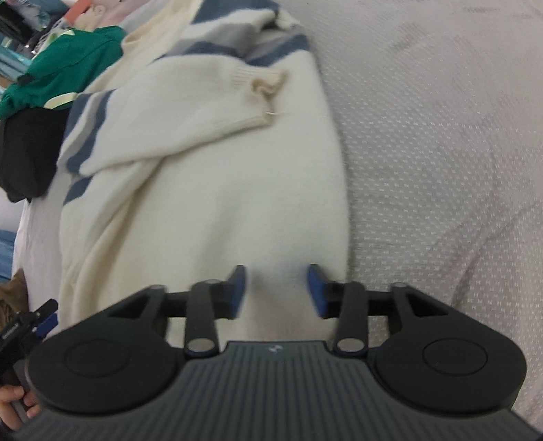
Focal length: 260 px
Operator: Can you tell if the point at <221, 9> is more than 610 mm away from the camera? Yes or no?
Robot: No.
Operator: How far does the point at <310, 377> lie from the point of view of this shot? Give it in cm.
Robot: Approximately 4.7 cm.
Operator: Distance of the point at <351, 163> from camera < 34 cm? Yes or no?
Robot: Yes.
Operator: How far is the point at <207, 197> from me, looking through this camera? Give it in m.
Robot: Approximately 0.216 m.
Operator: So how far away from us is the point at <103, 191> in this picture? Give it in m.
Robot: Approximately 0.273 m.
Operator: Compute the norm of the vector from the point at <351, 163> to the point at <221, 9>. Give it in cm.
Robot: Approximately 28.6 cm.
